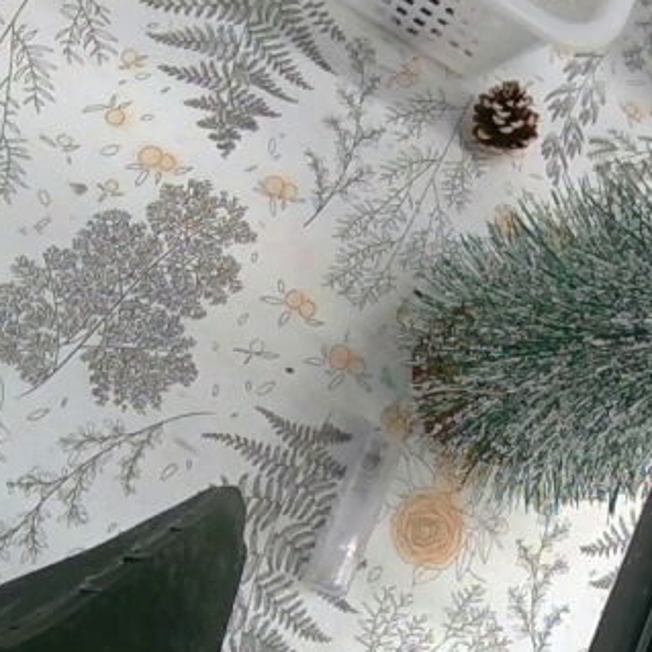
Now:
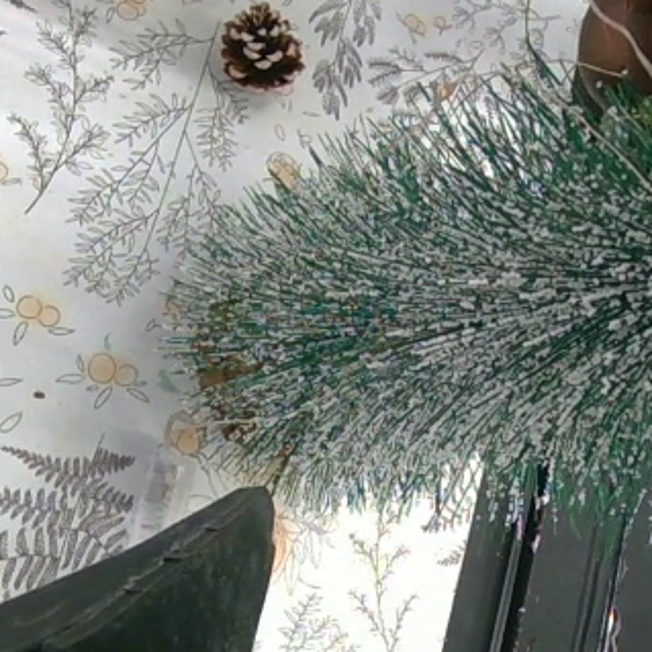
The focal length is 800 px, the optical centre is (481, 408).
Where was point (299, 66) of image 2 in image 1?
[534, 134]
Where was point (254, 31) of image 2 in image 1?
[503, 102]
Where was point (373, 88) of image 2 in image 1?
[590, 161]
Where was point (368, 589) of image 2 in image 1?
[526, 592]
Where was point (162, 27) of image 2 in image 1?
[428, 95]
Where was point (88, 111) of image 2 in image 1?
[363, 153]
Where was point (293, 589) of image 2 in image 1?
[461, 577]
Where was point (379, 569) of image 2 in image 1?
[537, 576]
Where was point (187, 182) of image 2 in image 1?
[428, 219]
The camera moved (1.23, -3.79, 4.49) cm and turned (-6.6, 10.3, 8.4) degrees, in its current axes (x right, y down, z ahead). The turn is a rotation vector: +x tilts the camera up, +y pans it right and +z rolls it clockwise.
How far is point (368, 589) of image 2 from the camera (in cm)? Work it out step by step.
Match in image 1: (526, 592)
Lens distortion: small
Corrected for the turn = (526, 592) rotated by (6.6, -10.3, -8.4) degrees = (402, 500)
Shift in y = 500 − 589 = -89 px
Pixels from centre = 500 − 408 = 92 px
Depth = (focal length × move down − pixels from centre × move ahead) ÷ shift = (800 × (-3.79) − 92 × 4.49) ÷ (-89) = (-3032 − 413.08) ÷ (-89) = -3445.08 ÷ (-89) = 38.7 cm
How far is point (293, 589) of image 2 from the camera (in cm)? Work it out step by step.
Match in image 1: (461, 577)
Lens distortion: small
Corrected for the turn = (461, 577) rotated by (6.6, -10.3, -8.4) degrees = (335, 497)
Shift in y = 497 − 589 = -92 px
Pixels from centre = 497 − 408 = 89 px
Depth = (focal length × move down − pixels from centre × move ahead) ÷ shift = (800 × (-3.79) − 89 × 4.49) ÷ (-92) = (-3032 − 399.61) ÷ (-92) = -3431.61 ÷ (-92) = 37.3 cm
